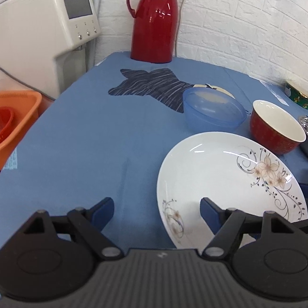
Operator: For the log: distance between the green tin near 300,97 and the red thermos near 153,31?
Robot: 0.56 meters
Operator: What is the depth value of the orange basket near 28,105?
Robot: 0.46 meters
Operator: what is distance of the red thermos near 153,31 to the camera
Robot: 0.43 meters
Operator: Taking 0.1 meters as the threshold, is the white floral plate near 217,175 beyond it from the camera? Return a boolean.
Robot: true
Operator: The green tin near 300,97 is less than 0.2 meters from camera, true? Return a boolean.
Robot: false
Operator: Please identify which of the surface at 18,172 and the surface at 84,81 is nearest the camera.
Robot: the surface at 18,172
